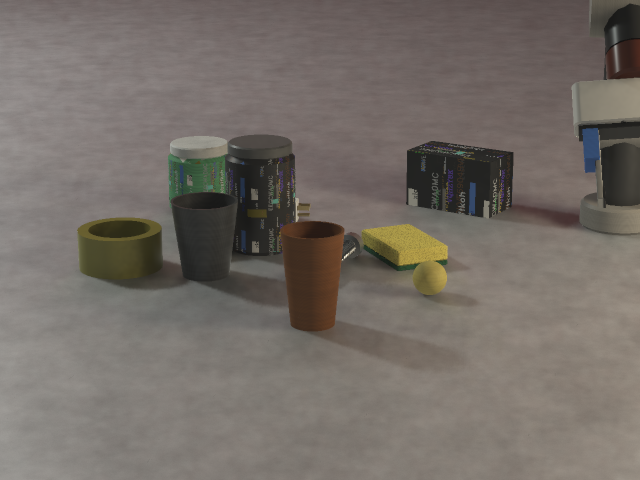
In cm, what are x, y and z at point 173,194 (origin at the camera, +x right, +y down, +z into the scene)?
(-20.2, -6.3, 200.1)

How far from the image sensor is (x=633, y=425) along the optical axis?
1.329 metres

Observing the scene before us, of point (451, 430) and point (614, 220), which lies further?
point (614, 220)

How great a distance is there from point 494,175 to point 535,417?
68.2cm

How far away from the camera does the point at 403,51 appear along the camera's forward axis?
3.308 m

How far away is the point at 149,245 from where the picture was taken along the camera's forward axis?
1.743m

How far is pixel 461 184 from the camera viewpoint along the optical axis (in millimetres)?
1996

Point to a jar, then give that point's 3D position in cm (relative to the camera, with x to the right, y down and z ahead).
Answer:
[261,191], at (-7.2, -6.0, 179.4)

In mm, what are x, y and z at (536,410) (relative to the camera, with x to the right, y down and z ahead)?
(204, 160, 1362)

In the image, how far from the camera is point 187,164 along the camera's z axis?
1973 millimetres

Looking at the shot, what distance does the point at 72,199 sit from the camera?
2.084m

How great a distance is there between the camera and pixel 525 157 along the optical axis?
7.630 ft

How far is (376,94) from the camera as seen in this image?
111.23 inches

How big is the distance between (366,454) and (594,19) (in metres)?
0.591

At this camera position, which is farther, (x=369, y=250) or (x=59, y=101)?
(x=59, y=101)

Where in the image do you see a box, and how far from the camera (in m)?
(459, 179), 1.996 m

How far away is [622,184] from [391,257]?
0.351 metres

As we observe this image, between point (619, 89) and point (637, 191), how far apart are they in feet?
1.325

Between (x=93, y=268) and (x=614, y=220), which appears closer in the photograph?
(x=93, y=268)
